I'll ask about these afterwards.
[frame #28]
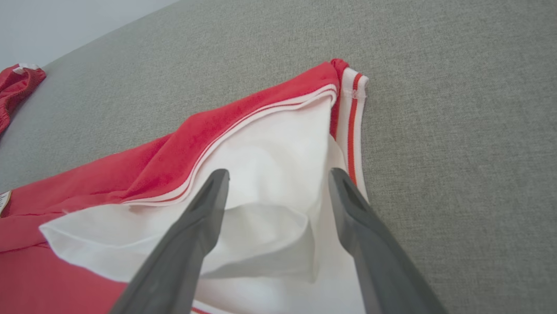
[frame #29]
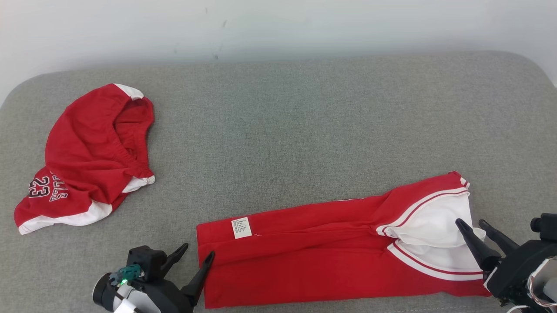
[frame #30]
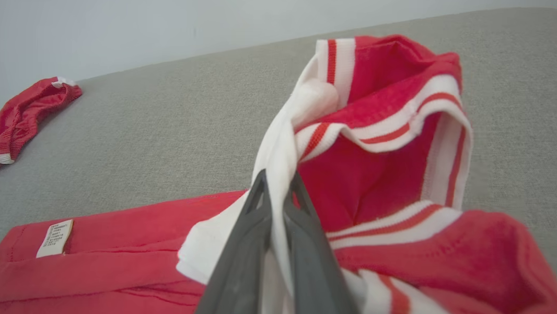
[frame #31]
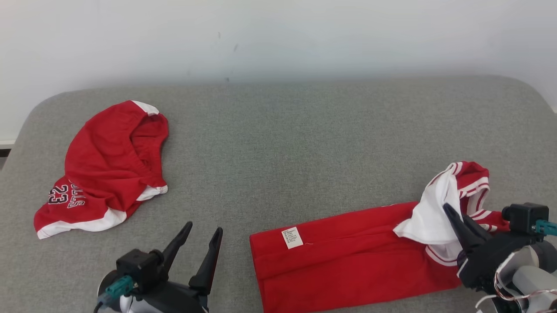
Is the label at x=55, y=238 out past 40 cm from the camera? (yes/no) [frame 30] No.
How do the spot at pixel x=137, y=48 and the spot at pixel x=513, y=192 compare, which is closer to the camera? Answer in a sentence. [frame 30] The spot at pixel x=513, y=192 is closest.
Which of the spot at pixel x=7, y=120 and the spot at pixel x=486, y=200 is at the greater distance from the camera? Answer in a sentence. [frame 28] The spot at pixel x=7, y=120 is farther.
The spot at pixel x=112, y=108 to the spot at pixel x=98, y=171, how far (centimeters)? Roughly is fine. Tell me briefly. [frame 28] Estimated: 9 cm.
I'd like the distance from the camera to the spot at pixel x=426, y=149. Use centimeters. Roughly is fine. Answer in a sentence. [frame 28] It's 13 cm away.
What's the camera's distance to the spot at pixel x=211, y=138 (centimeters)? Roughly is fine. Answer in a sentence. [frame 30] That's 25 cm.
